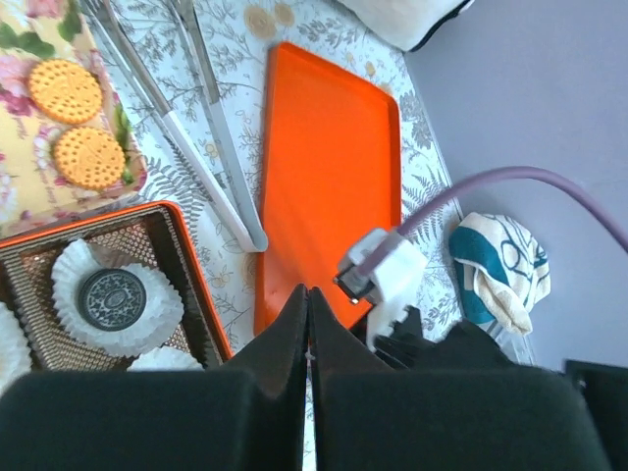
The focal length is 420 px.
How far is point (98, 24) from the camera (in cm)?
34.2
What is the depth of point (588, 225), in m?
0.62
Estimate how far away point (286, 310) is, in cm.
11.8
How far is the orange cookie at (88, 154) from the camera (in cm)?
32.9
